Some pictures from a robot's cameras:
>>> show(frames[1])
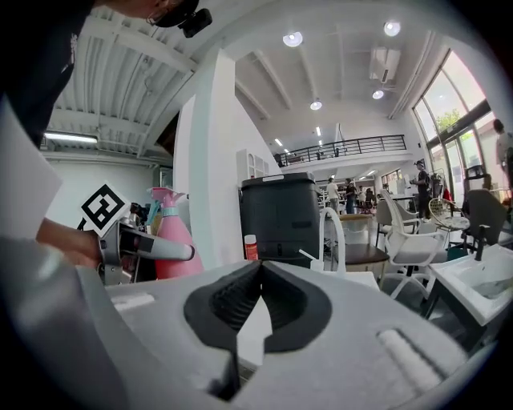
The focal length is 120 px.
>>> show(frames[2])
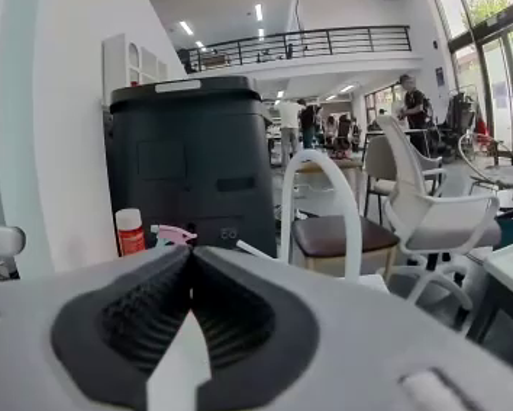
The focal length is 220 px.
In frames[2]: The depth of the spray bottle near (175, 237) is 0.44 metres.
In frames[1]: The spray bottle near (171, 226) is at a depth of 0.18 metres.
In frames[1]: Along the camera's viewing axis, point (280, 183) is 0.75 metres out.
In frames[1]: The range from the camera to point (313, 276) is 0.07 metres.
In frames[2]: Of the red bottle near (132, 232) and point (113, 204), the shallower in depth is the red bottle near (132, 232).
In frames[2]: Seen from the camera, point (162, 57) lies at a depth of 2.34 metres.
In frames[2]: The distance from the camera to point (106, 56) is 1.30 metres.
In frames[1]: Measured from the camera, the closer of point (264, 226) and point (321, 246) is point (321, 246).
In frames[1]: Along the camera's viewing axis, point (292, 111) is 4.74 metres out.
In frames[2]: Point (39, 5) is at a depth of 0.18 metres.
